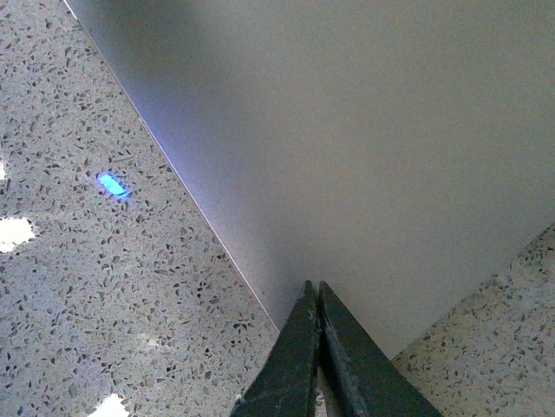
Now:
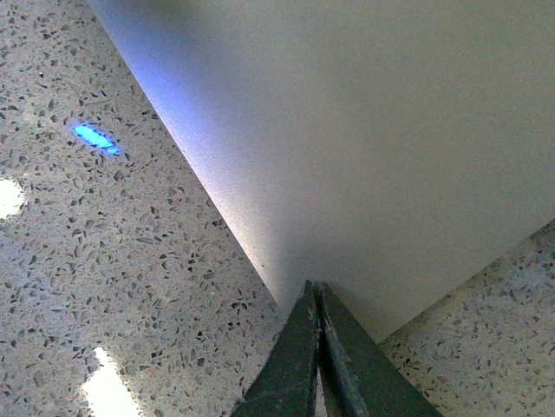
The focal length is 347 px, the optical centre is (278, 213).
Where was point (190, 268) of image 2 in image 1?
[198, 295]
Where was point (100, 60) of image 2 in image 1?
[125, 125]
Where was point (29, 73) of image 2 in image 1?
[70, 137]
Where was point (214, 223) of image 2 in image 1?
[219, 257]
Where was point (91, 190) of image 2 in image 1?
[117, 231]
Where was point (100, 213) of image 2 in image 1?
[124, 250]
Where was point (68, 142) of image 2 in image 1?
[99, 192]
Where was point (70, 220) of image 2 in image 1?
[100, 256]
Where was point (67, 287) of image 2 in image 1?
[97, 312]
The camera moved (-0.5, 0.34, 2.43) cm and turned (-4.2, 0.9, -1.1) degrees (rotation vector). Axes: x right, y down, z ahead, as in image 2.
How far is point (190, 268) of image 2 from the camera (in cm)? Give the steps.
Same point in image 1: (198, 295)
Lens distortion: small
Without the rotation = (198, 295) rotated by (4.2, -0.9, 1.1) degrees = (192, 267)
Shift in x = 192 − 190 = 2 px, too small to triangulate
Depth by eye ≈ 11.4 cm
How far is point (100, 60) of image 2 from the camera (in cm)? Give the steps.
Same point in image 1: (125, 125)
Lens distortion: small
Without the rotation = (125, 125) rotated by (4.2, -0.9, 1.1) degrees = (117, 94)
Shift in y = 94 − 60 = 34 px
Pixels from centre = 94 − 213 = -119 px
Depth = (focal length × move down − pixels from centre × move ahead) / shift = (347 × 0.34 − (-119) × 2.43) / 34 = (117.98 − (-289.17)) / 34 = 407.15 / 34 = 12.0 cm
